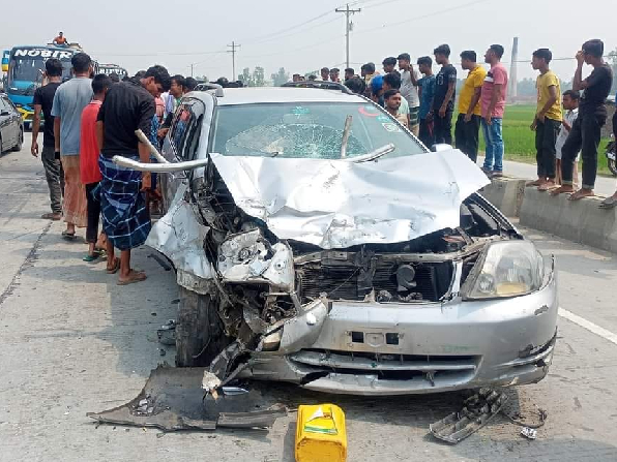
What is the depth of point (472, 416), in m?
3.689
